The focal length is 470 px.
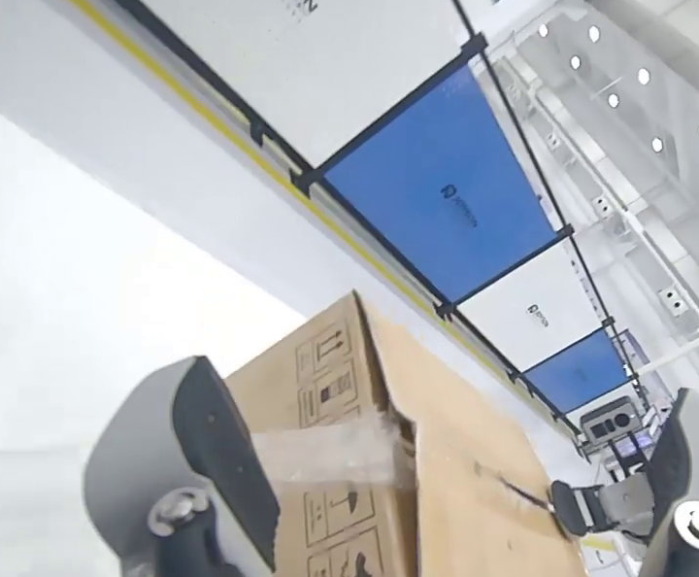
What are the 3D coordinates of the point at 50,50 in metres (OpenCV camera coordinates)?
(-0.899, -0.713, 1.681)

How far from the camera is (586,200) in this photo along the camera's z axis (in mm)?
6538

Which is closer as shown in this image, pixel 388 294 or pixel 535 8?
pixel 388 294

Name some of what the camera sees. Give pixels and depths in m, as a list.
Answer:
- box (398, 527): 0.218 m

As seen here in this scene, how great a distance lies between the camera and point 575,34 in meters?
7.209

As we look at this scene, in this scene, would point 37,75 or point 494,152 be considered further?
point 494,152

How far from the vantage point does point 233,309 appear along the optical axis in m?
0.506

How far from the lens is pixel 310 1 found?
2.123 m

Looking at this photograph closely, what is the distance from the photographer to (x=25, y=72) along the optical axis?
1.538 meters

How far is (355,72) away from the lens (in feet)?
7.625

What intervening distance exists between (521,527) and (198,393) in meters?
0.320

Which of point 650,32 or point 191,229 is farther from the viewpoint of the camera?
point 650,32

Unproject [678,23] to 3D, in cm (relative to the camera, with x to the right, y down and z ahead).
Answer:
(395.9, -330.7, 542.9)

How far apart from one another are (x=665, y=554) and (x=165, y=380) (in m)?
0.100

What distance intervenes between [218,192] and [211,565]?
2.018 m

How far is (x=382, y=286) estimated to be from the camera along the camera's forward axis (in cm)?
279.1

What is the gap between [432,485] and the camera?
0.821ft

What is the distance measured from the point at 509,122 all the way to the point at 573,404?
2964mm
